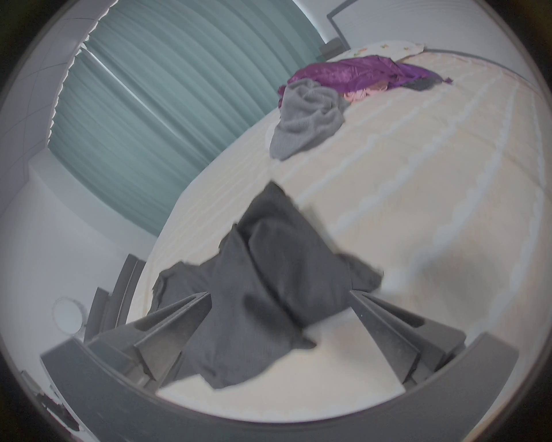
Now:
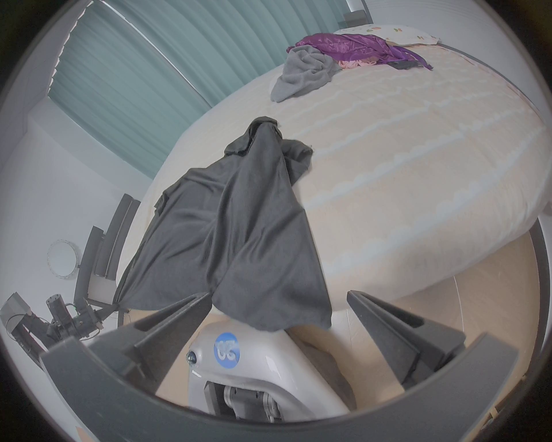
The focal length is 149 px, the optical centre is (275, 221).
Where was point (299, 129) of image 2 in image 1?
[335, 216]
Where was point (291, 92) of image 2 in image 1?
[298, 145]
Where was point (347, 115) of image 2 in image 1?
[410, 183]
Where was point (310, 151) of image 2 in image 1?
[378, 282]
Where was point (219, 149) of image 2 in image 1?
[214, 234]
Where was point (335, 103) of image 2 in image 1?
[377, 158]
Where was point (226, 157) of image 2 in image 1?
[223, 257]
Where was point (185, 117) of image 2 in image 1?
[183, 175]
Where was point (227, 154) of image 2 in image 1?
[223, 252]
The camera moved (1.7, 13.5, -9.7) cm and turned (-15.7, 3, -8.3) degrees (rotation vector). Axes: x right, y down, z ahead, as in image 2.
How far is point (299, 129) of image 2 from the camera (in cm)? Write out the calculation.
Same point in image 1: (335, 216)
Lens distortion: too large to triangulate
Depth ≈ 25.5 cm
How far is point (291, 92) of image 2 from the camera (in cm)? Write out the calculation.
Same point in image 1: (298, 145)
Lens distortion: too large to triangulate
Depth ≈ 32.0 cm
